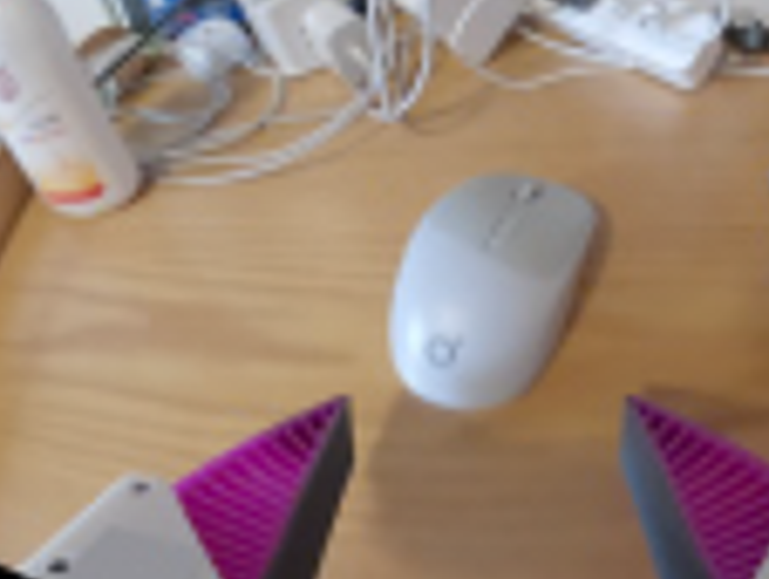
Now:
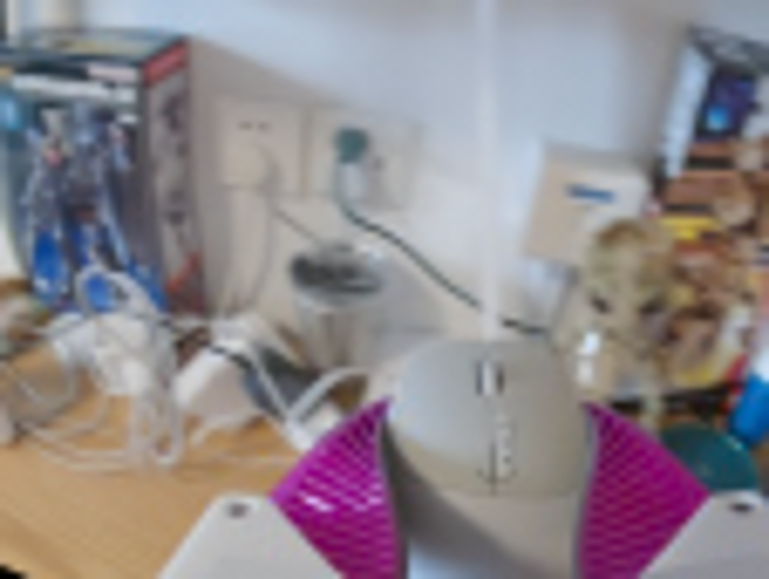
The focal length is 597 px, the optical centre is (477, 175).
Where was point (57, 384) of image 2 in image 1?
[199, 100]
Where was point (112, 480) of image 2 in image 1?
[313, 171]
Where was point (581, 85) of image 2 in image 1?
out of view
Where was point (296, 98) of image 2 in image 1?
out of view
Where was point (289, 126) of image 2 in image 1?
out of view
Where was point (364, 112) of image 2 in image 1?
out of view
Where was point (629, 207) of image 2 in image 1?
out of view
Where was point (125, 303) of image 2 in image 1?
out of view
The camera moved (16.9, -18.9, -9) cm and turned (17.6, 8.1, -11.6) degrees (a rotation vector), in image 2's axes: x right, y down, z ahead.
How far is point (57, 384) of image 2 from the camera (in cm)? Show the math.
In image 1: (199, 100)
Lens distortion: too large to triangulate
Depth by eye ≈ 44.6 cm
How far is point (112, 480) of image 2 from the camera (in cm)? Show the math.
In image 1: (313, 171)
Lens distortion: too large to triangulate
Depth by eye ≈ 38.1 cm
